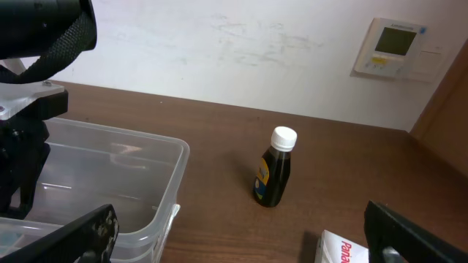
How wide should I open the fingers to get around the dark bottle at x=275, y=164?
=> 1.5 inches
Given the thermostat at x=390, y=48 and the white cap at x=285, y=135, return the one closer to the camera.
=> The white cap
Teleop here, how wide is the white cap at x=285, y=135 so I can set the jaws?
=> 1.2 inches
